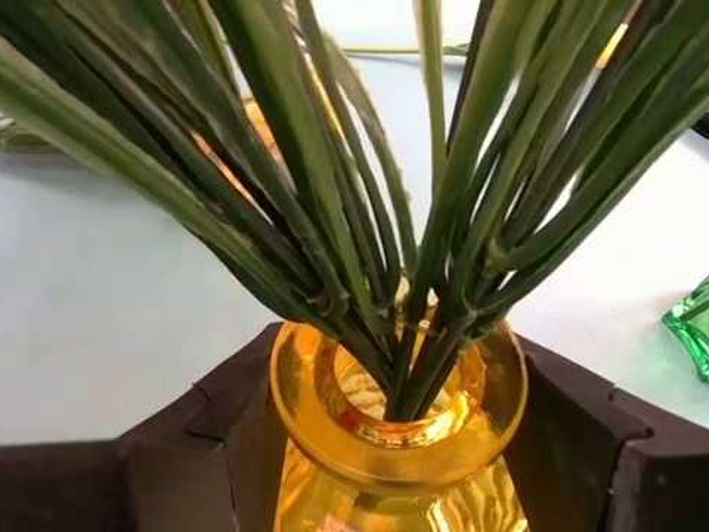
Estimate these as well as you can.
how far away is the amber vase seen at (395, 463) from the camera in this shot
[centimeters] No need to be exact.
8
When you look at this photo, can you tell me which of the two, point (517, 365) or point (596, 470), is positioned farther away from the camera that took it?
point (517, 365)
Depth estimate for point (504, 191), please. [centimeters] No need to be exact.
6
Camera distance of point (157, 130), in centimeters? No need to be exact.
6
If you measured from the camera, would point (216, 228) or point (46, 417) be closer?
point (216, 228)
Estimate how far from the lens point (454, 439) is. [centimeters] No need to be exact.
8
